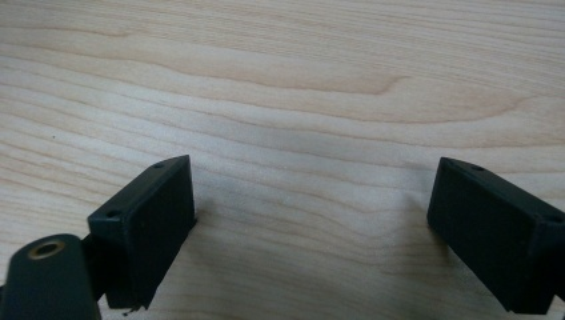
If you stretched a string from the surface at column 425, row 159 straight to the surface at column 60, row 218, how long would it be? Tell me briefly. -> 135 mm
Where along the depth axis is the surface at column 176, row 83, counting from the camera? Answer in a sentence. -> The depth is 129 mm.
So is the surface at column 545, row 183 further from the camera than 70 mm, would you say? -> yes
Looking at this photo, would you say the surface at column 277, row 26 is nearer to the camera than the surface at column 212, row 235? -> no
